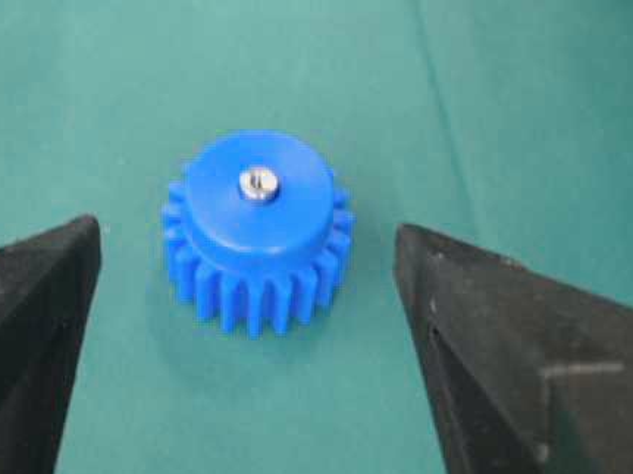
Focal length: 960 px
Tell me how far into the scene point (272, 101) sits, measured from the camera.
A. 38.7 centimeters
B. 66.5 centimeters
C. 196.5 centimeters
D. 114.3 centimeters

A. 38.7 centimeters

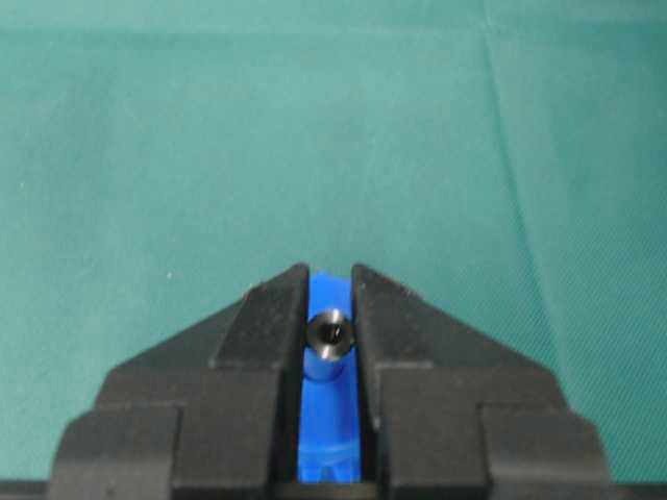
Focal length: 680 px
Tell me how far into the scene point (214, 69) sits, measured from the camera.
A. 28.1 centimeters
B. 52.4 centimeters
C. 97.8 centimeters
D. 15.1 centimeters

A. 28.1 centimeters

